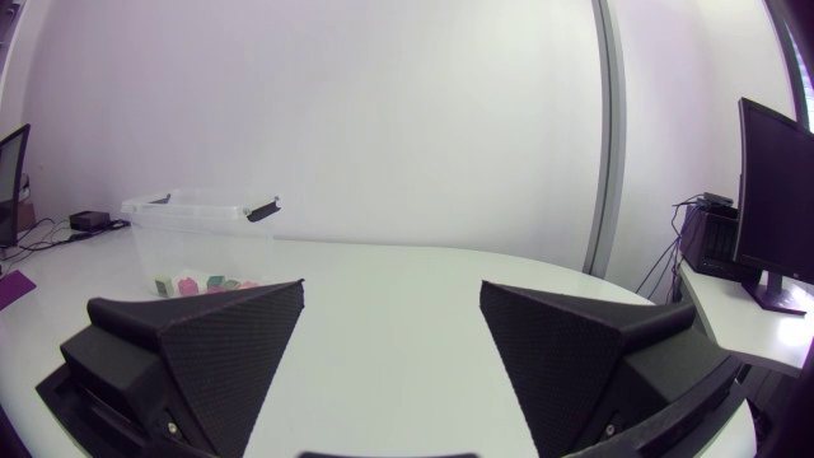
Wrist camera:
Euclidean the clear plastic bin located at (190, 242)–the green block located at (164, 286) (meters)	0.14
